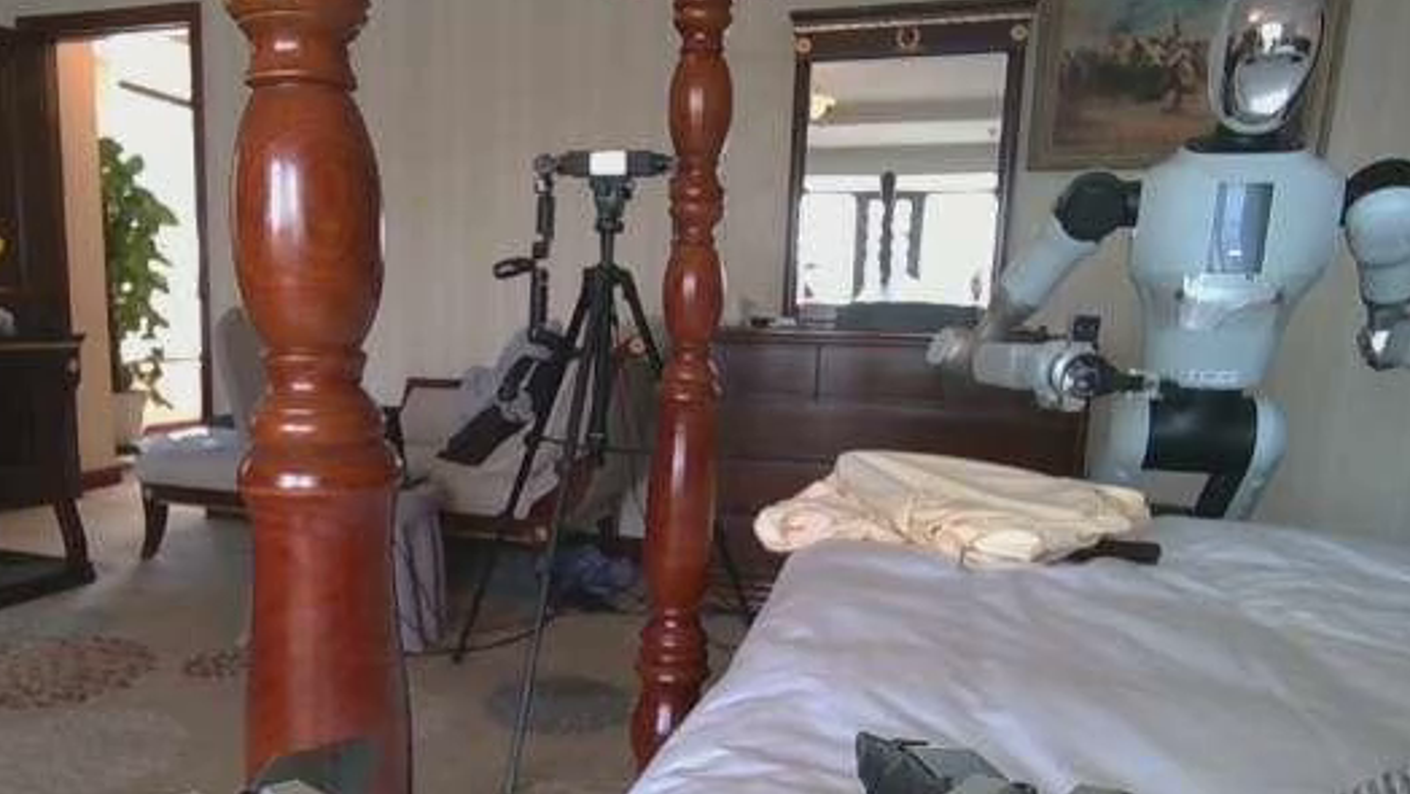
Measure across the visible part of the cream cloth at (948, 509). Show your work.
True span ≈ 45.8 cm
Opposite edges: (794, 497), (1143, 526)
Span in the image = √((1143 − 794)² + (526 − 497)²) = 350 px
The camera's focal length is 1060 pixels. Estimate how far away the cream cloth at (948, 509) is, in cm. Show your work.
Distance = focal length × true span / span in the image = 1060 × 45.8 / 350 = 138.7 cm
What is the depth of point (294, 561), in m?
0.566
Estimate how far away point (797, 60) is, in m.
3.443
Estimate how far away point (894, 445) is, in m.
3.190
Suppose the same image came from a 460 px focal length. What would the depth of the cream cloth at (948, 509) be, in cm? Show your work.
Distance = focal length × true span / span in the image = 460 × 45.8 / 350 = 60.2 cm
